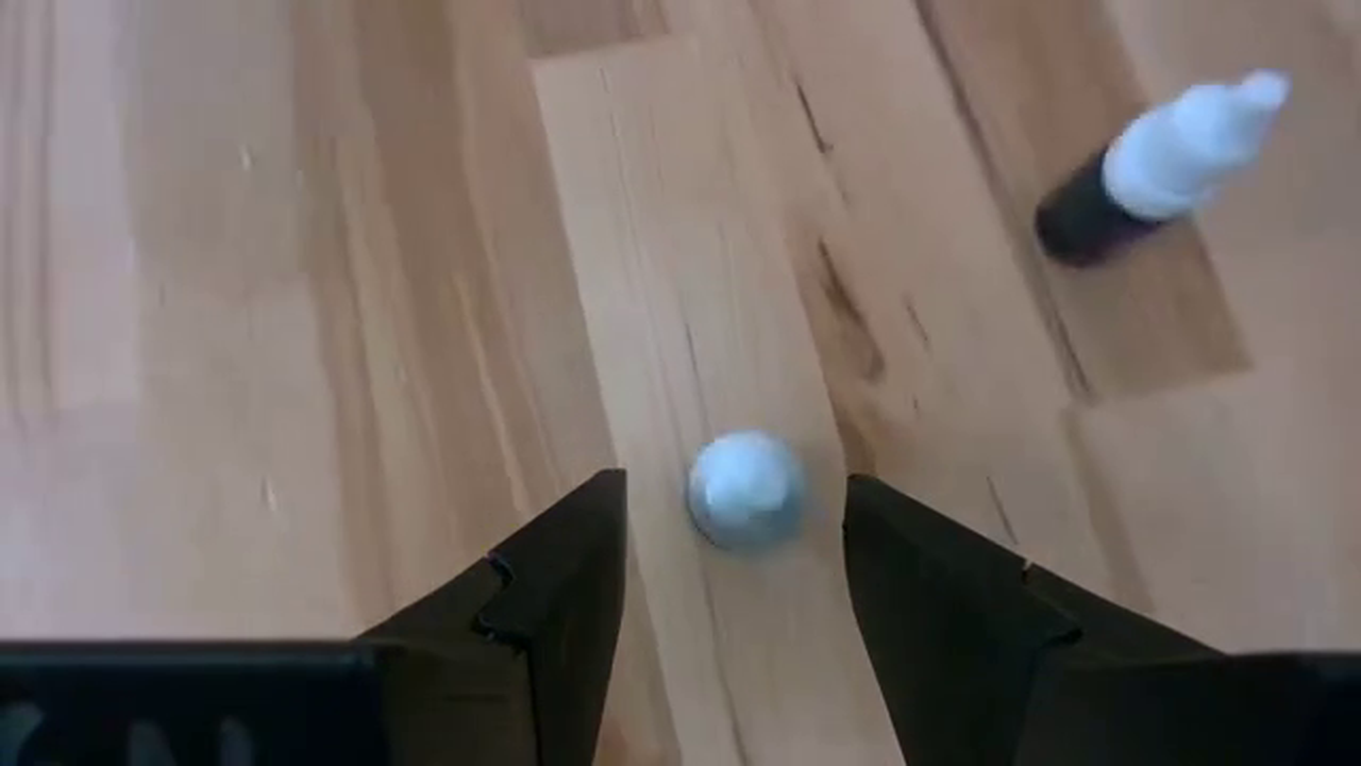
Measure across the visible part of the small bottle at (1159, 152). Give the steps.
Actual size ≈ 1.8 cm
Opposite edges: (1138, 120), (1196, 207)
Size in pixels = √((1196 − 1138)² + (207 − 120)²) = 105 px
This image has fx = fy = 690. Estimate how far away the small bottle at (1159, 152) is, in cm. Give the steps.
Distance from the camera = focal length × actual size ÷ size in pixels = 690 × 1.8 ÷ 105 = 11.8 cm
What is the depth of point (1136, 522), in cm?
13.7
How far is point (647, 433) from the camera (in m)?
0.138
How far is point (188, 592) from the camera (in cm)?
13.0
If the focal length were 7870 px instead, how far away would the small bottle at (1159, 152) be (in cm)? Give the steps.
Distance from the camera = focal length × actual size ÷ size in pixels = 7870 × 1.8 ÷ 105 = 134.9 cm
